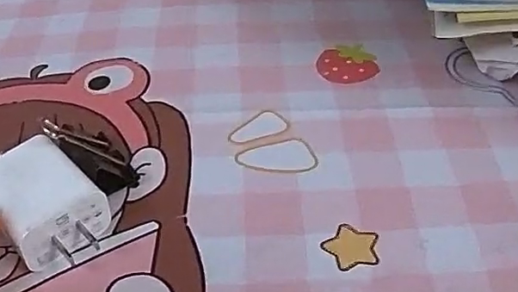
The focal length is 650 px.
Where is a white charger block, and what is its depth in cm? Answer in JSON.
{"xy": [39, 195], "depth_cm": 27.0}
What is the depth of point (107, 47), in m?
0.40
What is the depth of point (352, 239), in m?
0.27
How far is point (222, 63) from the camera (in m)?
0.38
